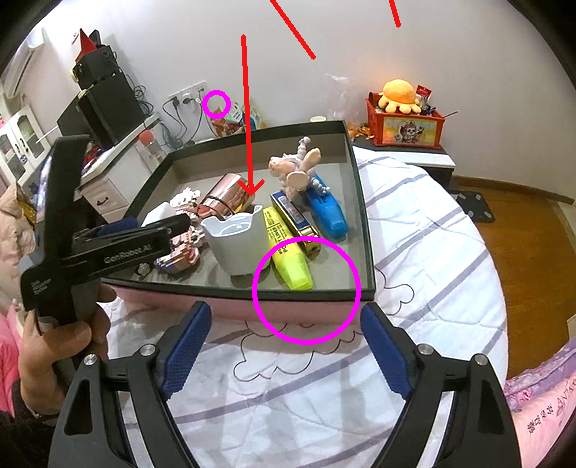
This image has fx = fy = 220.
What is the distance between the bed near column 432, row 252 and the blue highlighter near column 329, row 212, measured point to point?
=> Around 10.9 cm
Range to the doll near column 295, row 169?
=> Around 19.1 cm
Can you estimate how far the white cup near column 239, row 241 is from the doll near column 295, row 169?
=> Around 8.1 cm
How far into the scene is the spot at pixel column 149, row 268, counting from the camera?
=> Around 24.0 cm
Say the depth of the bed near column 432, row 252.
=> Around 17.7 cm
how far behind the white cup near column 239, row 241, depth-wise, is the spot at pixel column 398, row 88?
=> Around 46.9 cm
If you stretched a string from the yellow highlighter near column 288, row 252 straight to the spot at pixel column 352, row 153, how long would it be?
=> Around 11.8 cm
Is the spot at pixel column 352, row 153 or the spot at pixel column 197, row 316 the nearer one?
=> The spot at pixel column 197, row 316
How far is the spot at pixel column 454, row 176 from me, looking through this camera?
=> Around 107.2 cm
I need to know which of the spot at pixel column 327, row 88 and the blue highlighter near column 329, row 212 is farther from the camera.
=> The spot at pixel column 327, row 88
